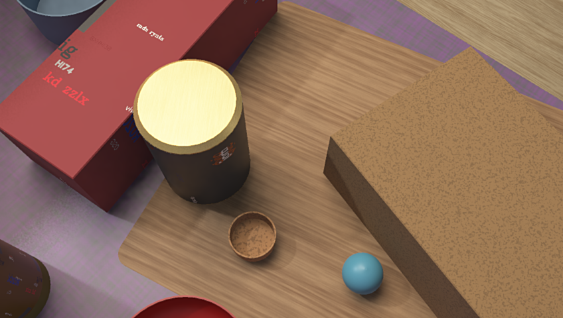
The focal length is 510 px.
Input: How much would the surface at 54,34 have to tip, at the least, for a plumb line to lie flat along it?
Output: 3°
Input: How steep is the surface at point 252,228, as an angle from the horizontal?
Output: 0°
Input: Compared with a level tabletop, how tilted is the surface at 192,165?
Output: 90°
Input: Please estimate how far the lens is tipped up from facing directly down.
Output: 24°
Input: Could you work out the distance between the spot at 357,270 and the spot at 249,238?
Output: 9 cm
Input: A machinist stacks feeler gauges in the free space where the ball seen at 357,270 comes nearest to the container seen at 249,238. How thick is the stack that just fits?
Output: 6 cm
